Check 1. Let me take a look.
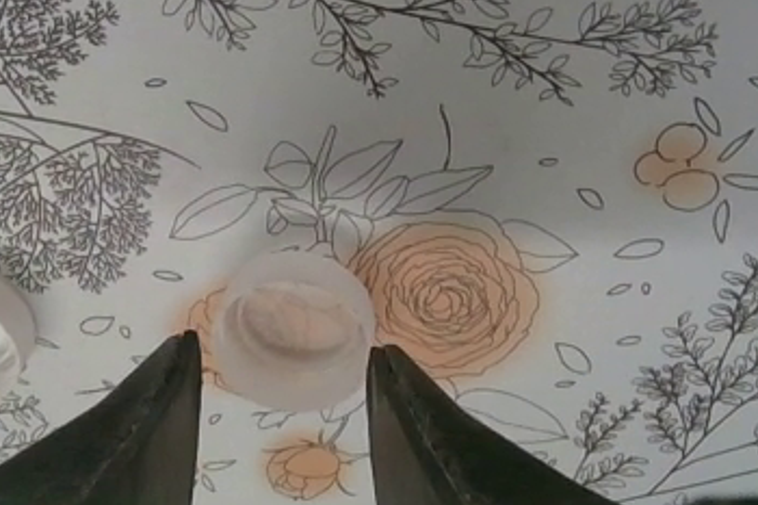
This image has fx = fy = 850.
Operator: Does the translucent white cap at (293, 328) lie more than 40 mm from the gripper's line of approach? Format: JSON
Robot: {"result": false}
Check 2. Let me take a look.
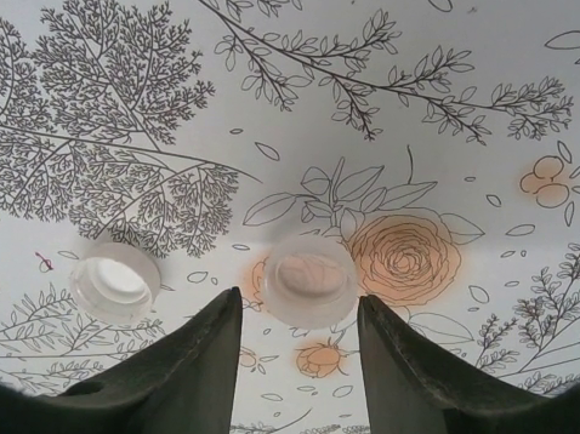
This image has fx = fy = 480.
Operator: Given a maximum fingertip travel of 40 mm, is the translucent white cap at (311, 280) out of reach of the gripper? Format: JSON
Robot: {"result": false}
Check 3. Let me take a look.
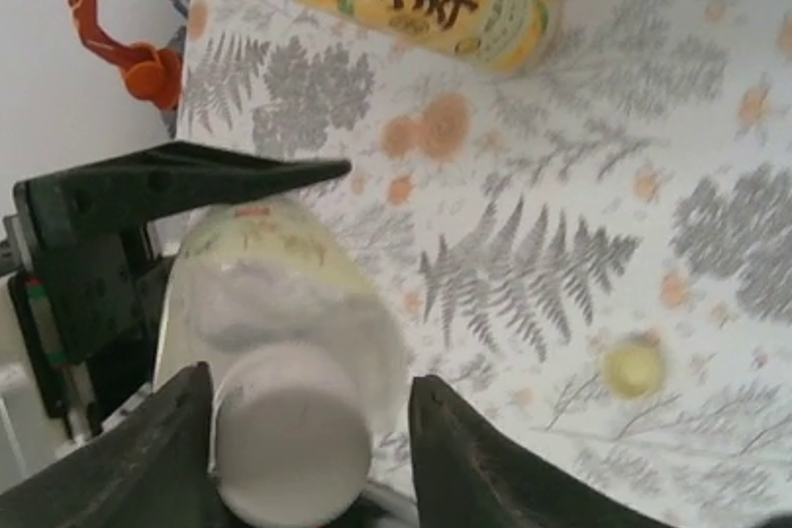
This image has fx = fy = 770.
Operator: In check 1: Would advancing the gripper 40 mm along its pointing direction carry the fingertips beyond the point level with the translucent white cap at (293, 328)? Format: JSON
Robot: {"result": true}
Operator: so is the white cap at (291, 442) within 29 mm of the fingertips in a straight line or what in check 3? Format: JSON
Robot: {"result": true}
